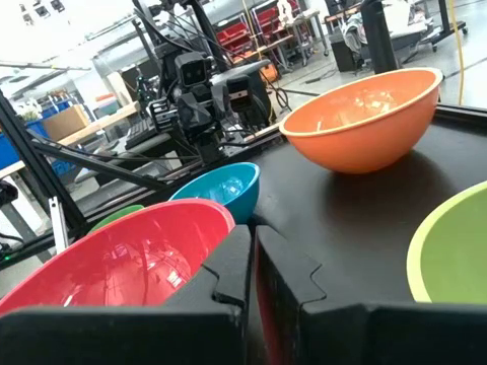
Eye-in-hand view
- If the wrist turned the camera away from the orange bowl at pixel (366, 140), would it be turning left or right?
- left
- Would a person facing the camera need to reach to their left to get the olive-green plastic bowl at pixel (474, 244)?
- yes
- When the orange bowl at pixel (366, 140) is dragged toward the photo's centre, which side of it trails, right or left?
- right
